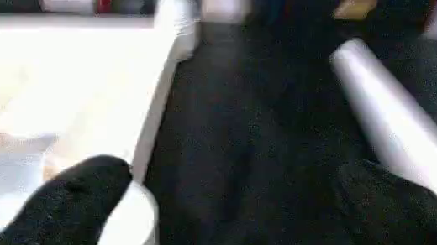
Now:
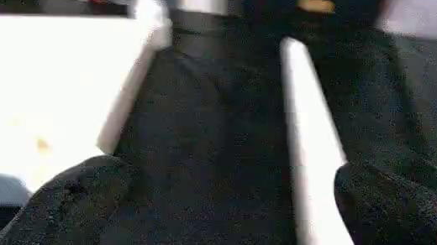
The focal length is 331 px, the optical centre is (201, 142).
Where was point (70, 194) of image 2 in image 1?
on the gripper
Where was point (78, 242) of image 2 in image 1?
on the gripper
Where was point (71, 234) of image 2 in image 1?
on the gripper
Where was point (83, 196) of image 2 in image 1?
on the gripper
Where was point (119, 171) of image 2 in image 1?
on the gripper
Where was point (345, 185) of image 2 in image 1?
on the gripper
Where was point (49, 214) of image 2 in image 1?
on the gripper
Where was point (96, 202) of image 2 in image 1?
on the gripper
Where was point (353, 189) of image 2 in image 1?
on the gripper
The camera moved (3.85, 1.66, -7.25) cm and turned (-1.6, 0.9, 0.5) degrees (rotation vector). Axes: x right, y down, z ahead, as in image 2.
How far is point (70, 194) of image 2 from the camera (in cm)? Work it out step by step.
Match in image 1: it moves with the camera, so can't triangulate
Depth ≈ 7.2 cm
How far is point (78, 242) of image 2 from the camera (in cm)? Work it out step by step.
Match in image 1: it moves with the camera, so can't triangulate
Depth ≈ 7.1 cm
